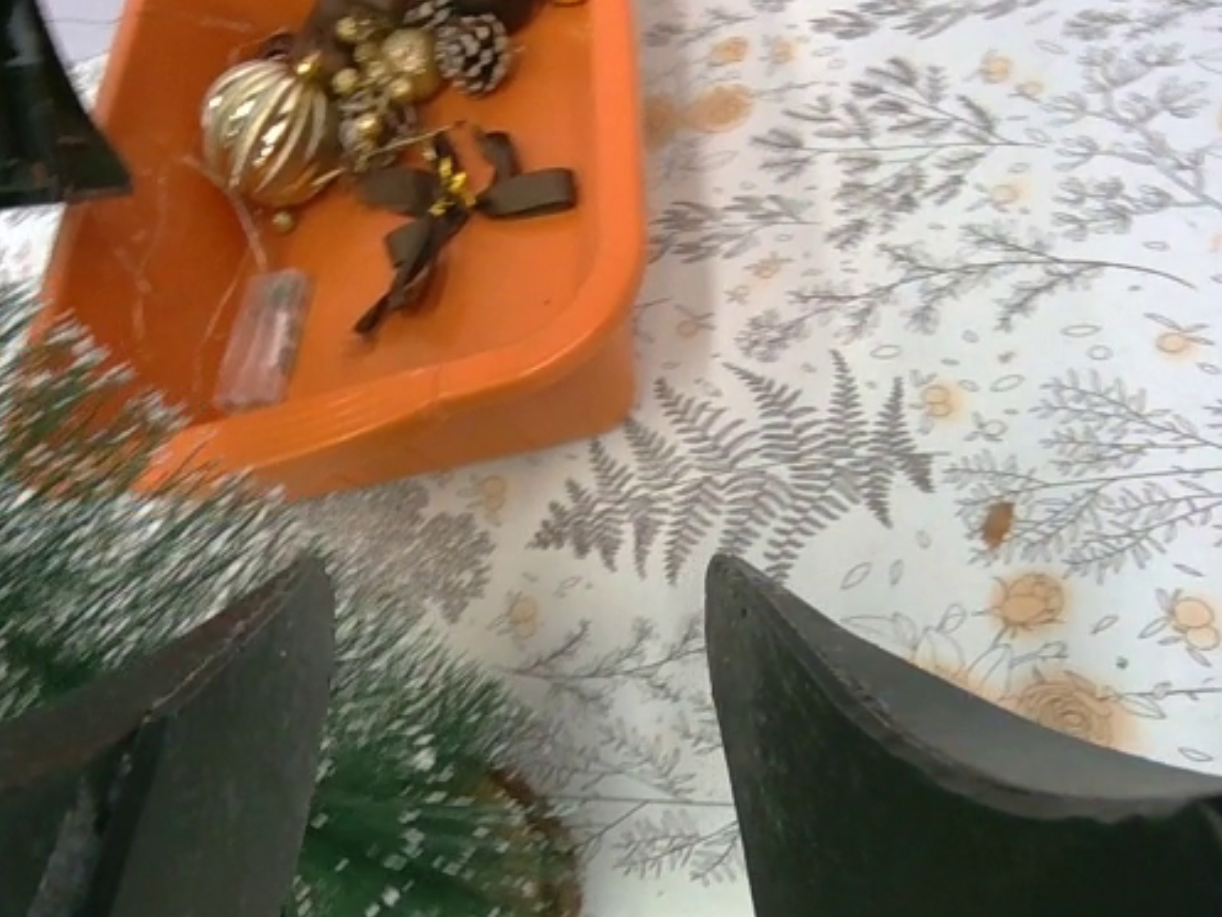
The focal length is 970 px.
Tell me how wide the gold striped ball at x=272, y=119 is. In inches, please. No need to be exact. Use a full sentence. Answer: The width of the gold striped ball at x=272, y=119 is 3 in.
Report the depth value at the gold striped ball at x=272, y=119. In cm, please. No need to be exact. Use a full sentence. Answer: Looking through the camera, the gold striped ball at x=272, y=119 is about 49 cm away.
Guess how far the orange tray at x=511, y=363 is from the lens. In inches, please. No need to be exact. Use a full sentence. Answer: The estimated depth of the orange tray at x=511, y=363 from the camera is 12 in.
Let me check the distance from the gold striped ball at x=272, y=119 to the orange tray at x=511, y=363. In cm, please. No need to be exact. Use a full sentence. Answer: In the real scene, the gold striped ball at x=272, y=119 and the orange tray at x=511, y=363 are separated by 27 cm, point to point.
